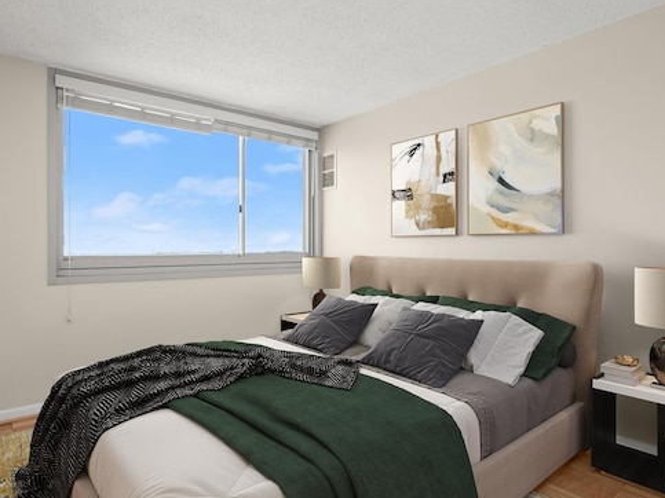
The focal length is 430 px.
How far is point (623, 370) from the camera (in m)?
2.242
